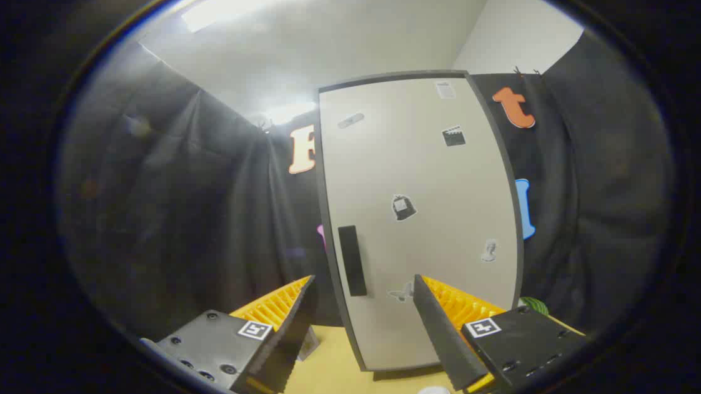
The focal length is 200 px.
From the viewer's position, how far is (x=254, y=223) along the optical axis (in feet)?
2.753

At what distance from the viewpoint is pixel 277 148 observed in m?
1.008

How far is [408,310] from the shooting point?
301mm

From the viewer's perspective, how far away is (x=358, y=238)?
32.8 centimetres

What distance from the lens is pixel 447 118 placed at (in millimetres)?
316

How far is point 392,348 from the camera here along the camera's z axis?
0.298 m

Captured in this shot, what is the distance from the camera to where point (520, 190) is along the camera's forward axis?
66.1 centimetres

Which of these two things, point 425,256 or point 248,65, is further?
point 248,65

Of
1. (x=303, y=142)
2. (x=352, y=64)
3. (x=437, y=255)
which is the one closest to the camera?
(x=437, y=255)

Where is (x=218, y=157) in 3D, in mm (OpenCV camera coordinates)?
(-577, -194, 738)

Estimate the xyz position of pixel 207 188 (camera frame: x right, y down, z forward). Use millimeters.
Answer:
(-566, -36, 666)

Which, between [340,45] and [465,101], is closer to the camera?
[465,101]

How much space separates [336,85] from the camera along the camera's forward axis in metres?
0.369

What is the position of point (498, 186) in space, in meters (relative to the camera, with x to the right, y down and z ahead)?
(0.254, -0.021, 0.288)

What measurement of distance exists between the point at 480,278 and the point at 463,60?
7.600 ft

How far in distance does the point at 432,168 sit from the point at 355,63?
195.2cm

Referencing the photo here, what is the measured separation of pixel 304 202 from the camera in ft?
2.967

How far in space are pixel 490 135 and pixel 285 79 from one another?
202.2 cm

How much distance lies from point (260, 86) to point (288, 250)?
1823 millimetres

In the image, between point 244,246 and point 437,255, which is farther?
point 244,246

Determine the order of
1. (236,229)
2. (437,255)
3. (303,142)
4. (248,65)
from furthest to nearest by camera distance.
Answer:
(248,65) → (303,142) → (236,229) → (437,255)

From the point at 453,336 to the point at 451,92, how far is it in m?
0.430

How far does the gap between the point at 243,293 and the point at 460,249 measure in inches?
31.01
